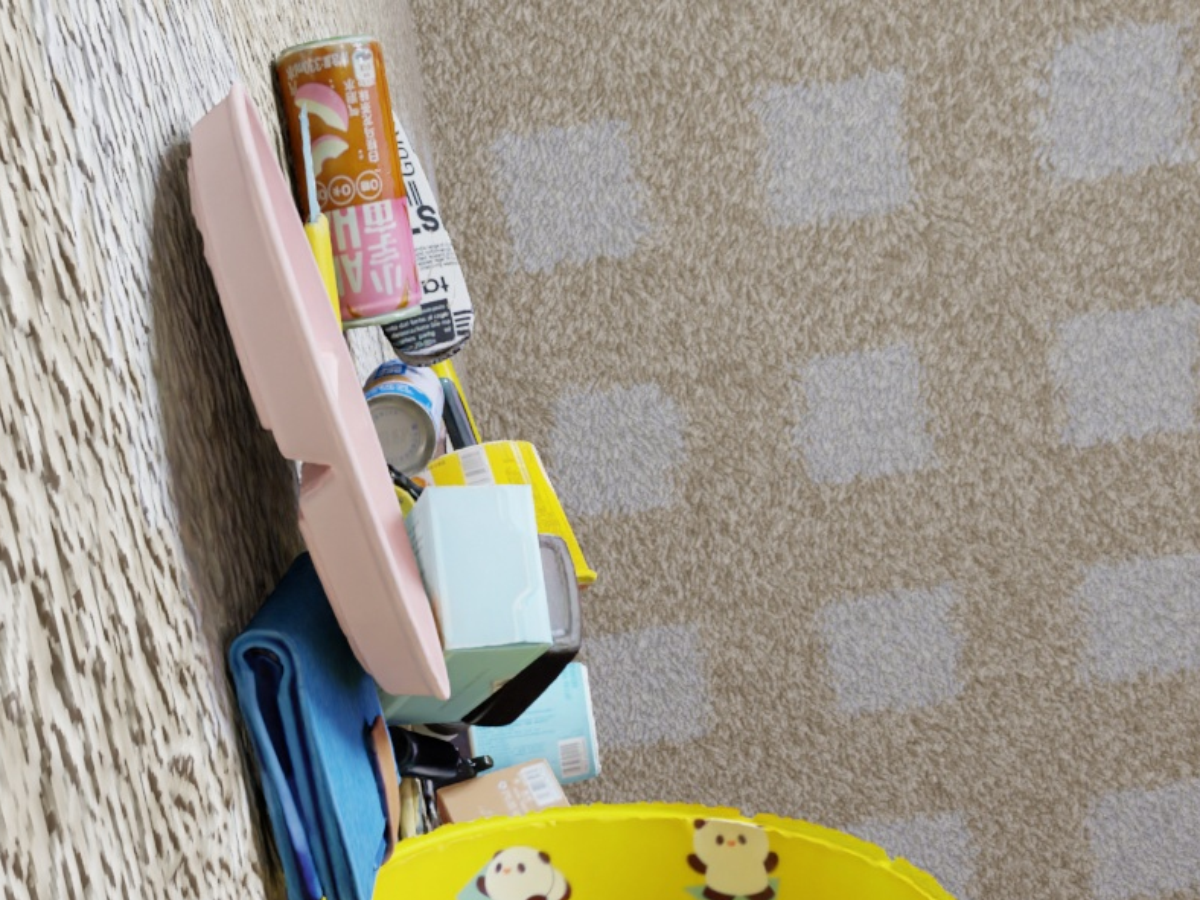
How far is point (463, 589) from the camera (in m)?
0.64
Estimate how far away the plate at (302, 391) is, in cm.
50.7
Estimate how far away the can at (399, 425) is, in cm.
85.3
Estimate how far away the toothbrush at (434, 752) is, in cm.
80.2
